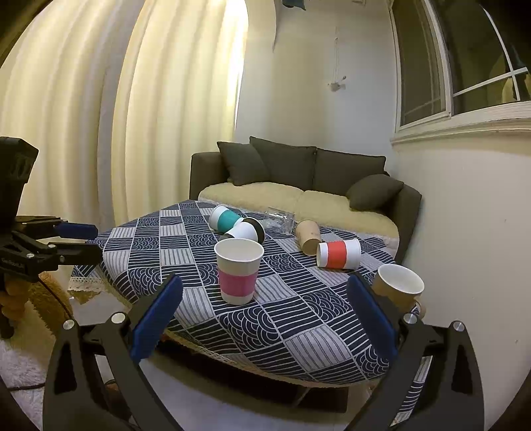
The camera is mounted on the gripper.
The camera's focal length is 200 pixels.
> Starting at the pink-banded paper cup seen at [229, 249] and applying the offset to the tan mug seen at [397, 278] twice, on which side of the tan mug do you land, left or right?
Right.
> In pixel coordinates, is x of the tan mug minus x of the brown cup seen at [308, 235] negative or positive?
Positive.
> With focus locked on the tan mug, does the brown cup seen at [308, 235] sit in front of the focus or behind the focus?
Behind the focus.
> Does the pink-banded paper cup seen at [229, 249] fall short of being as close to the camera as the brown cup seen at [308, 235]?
No.
